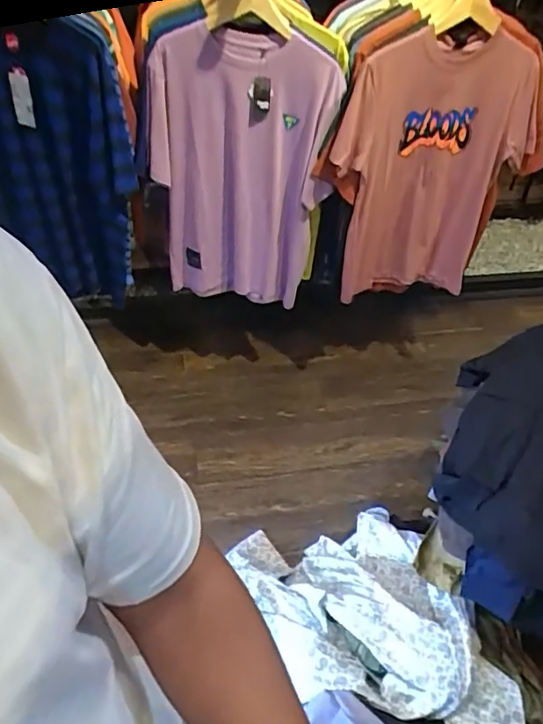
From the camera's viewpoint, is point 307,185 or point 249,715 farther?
point 307,185

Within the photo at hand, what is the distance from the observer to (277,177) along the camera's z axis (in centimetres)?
154.4

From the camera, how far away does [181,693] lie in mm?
398

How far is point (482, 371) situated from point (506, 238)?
1.296 meters

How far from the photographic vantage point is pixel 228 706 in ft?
1.236

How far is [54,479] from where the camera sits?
0.287m

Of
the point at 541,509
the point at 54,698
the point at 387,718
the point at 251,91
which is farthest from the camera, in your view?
the point at 251,91

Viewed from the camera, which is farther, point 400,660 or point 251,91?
point 251,91

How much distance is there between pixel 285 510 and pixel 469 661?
0.641 meters

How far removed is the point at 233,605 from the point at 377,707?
0.967 metres

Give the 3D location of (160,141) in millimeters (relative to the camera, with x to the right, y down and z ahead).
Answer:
(-306, -606, 1539)

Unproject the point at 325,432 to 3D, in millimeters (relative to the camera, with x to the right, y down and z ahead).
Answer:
(176, 230, 1821)

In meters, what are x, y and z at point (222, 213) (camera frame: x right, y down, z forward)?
(-0.144, -0.438, 1.646)

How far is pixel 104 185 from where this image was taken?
4.829 ft

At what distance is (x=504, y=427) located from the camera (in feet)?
3.621

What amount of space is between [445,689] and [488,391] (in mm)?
617

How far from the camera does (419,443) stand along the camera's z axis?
174.9 centimetres

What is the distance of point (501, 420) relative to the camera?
1.113 meters

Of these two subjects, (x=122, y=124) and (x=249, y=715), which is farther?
(x=122, y=124)

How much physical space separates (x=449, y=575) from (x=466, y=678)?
221 millimetres

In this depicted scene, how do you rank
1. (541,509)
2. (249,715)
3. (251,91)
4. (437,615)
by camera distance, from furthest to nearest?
(251,91)
(437,615)
(541,509)
(249,715)

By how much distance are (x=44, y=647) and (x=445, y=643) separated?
113.4 centimetres

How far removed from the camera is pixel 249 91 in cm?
140.5
